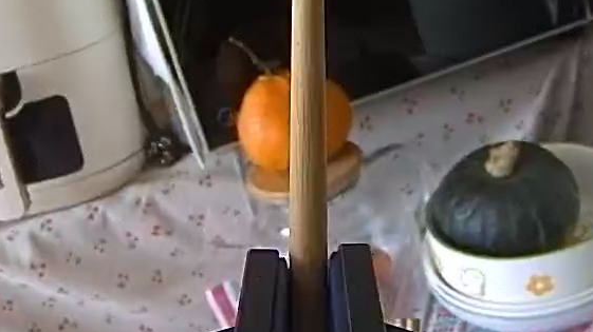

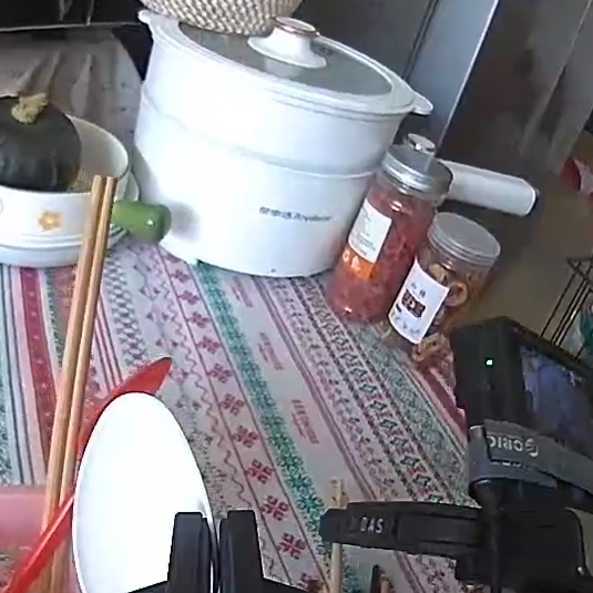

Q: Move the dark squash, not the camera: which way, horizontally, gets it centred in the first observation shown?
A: Left
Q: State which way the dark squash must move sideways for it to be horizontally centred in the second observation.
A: Right
